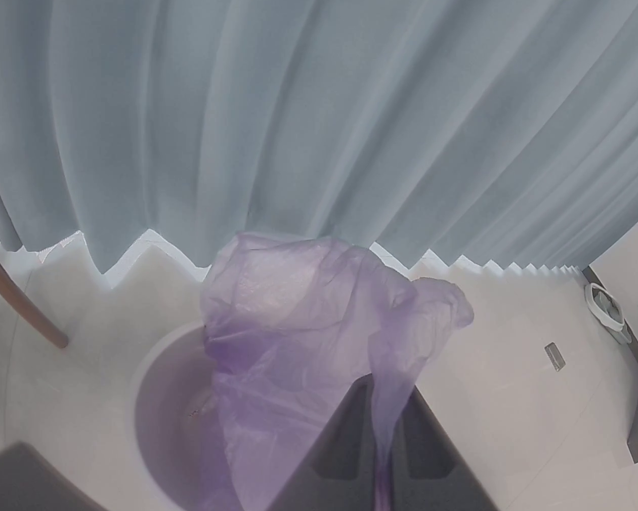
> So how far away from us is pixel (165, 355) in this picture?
0.251 meters
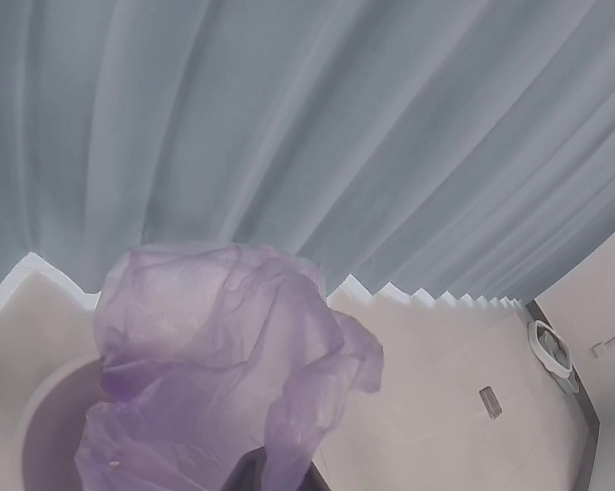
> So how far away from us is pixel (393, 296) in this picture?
1.043 meters
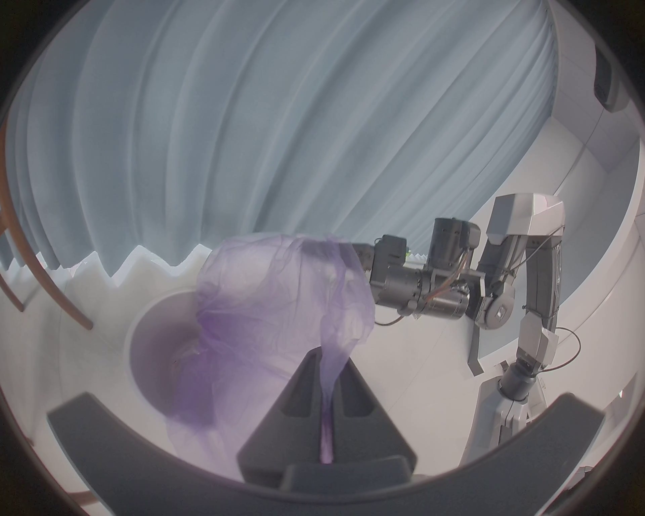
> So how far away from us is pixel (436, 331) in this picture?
1.049 meters
